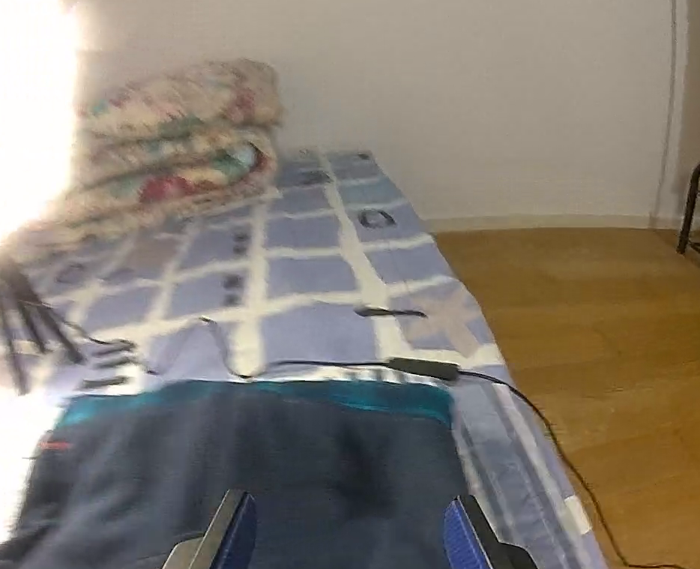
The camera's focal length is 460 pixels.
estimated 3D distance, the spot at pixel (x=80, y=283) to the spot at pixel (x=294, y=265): 378 millimetres
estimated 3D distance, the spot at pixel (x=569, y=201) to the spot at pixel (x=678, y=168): 539 millimetres
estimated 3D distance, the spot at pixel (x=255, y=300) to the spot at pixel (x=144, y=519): 363 millimetres
